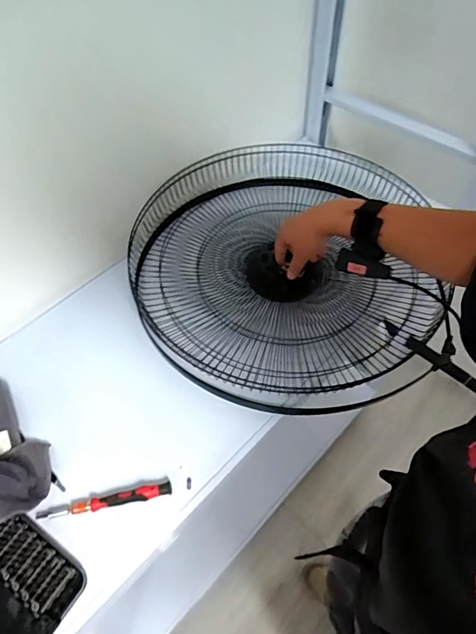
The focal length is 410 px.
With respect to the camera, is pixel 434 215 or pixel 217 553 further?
pixel 217 553

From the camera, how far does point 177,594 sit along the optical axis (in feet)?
3.831

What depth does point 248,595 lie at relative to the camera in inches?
48.04

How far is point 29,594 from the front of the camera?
0.442 m

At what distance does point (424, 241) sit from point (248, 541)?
1.122 m

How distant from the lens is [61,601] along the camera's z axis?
45.0 cm

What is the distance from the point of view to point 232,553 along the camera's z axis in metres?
1.245

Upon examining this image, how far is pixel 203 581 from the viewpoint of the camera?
1206 millimetres

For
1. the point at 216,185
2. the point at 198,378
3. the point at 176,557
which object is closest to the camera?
the point at 198,378

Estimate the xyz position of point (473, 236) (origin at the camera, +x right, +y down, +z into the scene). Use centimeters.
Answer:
(25.3, -8.6, 44.5)

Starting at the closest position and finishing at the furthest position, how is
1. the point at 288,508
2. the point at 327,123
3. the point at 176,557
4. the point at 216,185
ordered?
the point at 216,185 < the point at 327,123 < the point at 176,557 < the point at 288,508

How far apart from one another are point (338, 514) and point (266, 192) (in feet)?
3.439

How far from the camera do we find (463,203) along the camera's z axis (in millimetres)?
876

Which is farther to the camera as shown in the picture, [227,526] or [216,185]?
[227,526]

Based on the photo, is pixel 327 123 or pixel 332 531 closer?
pixel 327 123

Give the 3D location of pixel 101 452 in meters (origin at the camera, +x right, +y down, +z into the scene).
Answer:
(-0.215, 0.214, 0.654)

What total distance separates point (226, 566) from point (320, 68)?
1305mm

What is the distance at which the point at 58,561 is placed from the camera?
0.466m

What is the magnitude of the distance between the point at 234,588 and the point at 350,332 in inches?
39.43

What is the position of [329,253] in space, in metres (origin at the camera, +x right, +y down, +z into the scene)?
(0.136, -0.095, 0.615)

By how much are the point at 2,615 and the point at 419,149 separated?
0.933m

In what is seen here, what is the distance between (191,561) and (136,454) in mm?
730

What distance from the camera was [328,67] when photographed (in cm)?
77.0
